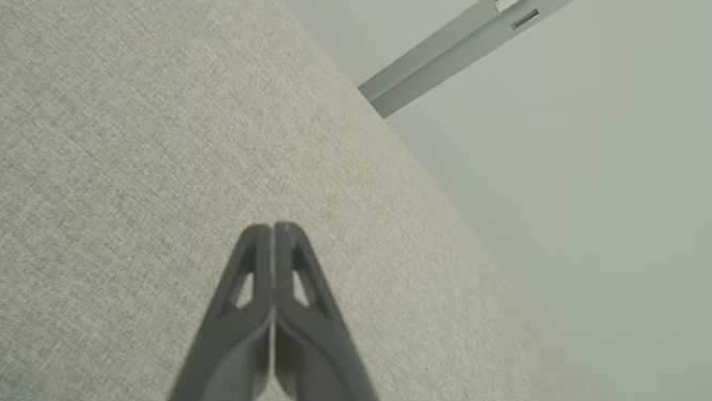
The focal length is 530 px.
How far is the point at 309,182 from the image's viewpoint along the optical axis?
0.29 metres

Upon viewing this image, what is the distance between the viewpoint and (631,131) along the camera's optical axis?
0.80 m

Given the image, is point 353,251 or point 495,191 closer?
point 353,251

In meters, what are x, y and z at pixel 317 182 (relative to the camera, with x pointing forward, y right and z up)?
(0.292, -0.021, 0.011)

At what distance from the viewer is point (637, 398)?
114.5 centimetres

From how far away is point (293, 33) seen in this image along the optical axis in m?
0.38

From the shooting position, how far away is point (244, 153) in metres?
0.25

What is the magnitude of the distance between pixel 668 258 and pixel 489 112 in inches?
15.76

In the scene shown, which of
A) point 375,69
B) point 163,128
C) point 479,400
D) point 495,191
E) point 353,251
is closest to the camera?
point 163,128

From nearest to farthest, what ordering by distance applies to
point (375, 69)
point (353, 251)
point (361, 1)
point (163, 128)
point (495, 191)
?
point (163, 128) < point (353, 251) < point (361, 1) < point (375, 69) < point (495, 191)

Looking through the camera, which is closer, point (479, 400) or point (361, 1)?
point (479, 400)

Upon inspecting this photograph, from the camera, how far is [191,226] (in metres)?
0.20

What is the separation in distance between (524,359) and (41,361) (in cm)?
37.9

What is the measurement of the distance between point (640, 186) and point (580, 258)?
0.523 feet

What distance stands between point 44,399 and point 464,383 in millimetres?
250

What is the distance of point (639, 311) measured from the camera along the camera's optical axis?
3.313 ft

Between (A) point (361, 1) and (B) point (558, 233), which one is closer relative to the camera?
(A) point (361, 1)

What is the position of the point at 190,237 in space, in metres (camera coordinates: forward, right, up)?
(0.196, -0.063, -0.014)

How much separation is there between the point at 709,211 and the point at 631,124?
7.98 inches

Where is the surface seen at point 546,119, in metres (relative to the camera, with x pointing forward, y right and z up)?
(0.806, 0.267, 0.116)

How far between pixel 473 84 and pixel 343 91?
42.3cm

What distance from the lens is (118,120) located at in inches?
7.52

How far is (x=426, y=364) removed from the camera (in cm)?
29.6
